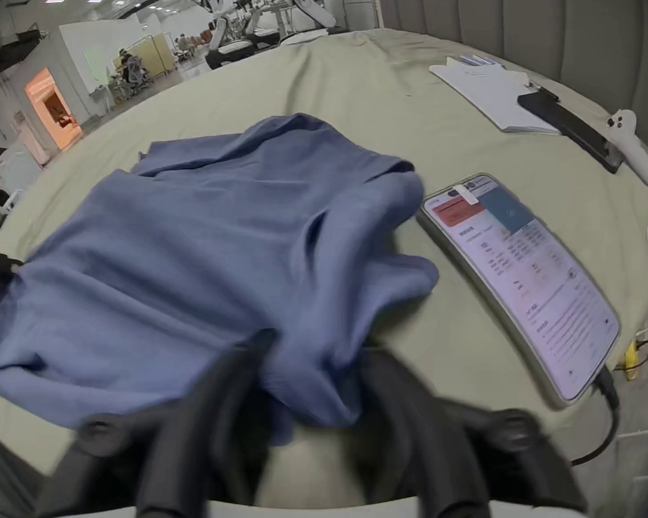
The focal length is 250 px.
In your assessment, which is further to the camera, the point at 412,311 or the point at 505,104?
the point at 505,104

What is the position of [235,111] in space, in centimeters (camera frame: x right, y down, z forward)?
(-13.2, -22.0, 31.9)

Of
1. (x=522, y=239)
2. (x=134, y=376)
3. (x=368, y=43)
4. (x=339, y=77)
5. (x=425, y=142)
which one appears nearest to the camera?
(x=134, y=376)

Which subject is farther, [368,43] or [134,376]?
[368,43]

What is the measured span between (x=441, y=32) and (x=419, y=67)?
394 millimetres

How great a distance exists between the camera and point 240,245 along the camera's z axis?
116mm

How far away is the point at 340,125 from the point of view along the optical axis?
23.7 cm

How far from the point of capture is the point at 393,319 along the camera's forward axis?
4.46 inches

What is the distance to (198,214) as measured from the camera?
0.429 feet

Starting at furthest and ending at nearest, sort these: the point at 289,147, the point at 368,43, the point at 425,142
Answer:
the point at 368,43, the point at 425,142, the point at 289,147

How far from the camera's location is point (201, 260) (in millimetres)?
111

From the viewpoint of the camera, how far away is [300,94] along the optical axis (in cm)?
31.2

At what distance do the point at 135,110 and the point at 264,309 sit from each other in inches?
38.83

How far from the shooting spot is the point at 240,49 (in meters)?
2.54

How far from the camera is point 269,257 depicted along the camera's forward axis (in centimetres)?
11.1

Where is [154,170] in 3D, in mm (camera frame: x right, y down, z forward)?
(-163, -82, 195)

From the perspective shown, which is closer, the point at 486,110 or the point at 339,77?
the point at 486,110

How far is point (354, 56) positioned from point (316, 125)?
364 mm

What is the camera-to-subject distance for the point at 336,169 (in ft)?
0.49

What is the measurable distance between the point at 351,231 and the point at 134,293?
0.12 metres

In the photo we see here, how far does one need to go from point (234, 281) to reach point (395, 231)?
0.10 meters

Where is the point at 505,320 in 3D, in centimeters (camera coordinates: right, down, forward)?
(9.3, 3.4, 10.7)

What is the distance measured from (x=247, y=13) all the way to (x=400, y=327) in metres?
5.47
